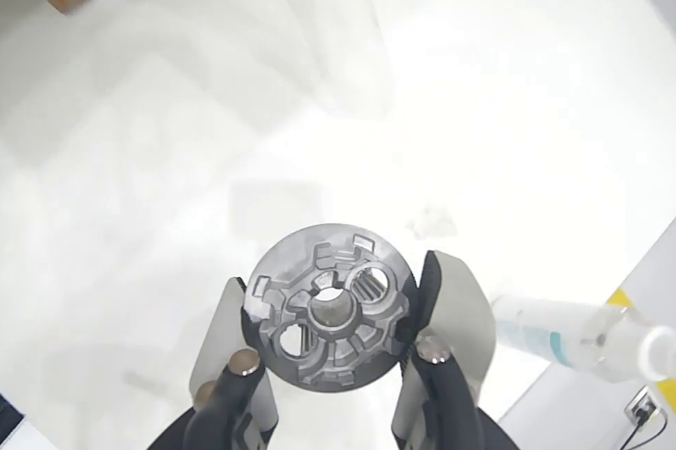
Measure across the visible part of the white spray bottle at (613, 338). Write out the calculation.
Physical span ≈ 3.9 cm
Edge pixels: (601, 378), (623, 306)
Span in pixels = √((623 - 601)² + (378 - 306)²) = 75 px
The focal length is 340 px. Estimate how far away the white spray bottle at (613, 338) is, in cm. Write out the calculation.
Distance from the camera = focal length · physical span / span in pixels = 340 · 3.9 / 75 = 17.7 cm
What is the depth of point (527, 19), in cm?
26.0
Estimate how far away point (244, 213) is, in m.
0.232
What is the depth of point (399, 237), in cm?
24.8
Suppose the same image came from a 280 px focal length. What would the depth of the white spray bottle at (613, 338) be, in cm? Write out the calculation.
Distance from the camera = focal length · physical span / span in pixels = 280 · 3.9 / 75 = 14.6 cm
